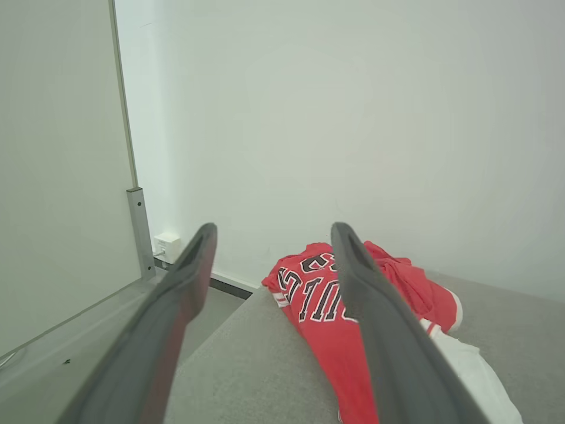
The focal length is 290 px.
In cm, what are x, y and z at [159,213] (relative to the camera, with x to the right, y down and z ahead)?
(-44.6, 0.5, 101.5)

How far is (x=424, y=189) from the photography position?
618 millimetres

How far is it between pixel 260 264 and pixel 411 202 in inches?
17.78

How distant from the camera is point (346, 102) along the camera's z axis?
25.61 inches

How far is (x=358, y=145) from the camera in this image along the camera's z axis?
0.66 m

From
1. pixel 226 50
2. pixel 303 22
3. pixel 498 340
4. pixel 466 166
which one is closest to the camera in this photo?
pixel 498 340

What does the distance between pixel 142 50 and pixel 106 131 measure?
287 mm

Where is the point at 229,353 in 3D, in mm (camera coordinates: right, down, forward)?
(-62, 167, 325)

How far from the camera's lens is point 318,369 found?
297 mm

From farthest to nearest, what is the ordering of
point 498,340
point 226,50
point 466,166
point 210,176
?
point 210,176 → point 226,50 → point 466,166 → point 498,340

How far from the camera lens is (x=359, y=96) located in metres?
0.64

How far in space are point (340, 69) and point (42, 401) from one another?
1.01m

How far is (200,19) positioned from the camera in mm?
769

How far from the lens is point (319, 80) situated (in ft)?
2.19

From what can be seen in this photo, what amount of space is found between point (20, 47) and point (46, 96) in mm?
102

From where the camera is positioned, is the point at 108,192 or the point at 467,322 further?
the point at 108,192

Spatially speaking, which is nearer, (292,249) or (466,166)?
(466,166)

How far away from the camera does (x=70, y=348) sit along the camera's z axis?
733mm

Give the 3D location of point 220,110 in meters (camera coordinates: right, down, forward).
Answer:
(-0.173, -0.284, 0.802)

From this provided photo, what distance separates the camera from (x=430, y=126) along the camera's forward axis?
588mm

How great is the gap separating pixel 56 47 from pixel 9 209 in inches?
15.10

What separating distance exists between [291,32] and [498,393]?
74.0 cm

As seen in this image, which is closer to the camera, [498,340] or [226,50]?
[498,340]
